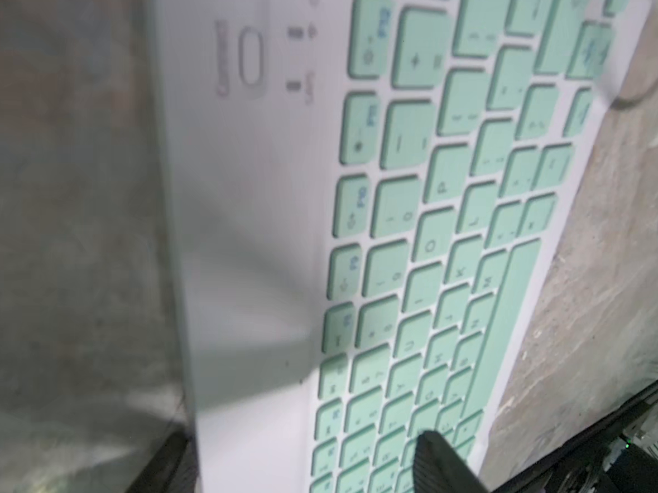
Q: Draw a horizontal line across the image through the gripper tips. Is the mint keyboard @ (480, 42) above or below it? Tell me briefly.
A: The mint keyboard @ (480, 42) appears above the gripper tips in the image.
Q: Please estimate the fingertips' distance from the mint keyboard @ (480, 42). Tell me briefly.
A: The gap between the jaw tips and the mint keyboard @ (480, 42) is about 0.103 meters.
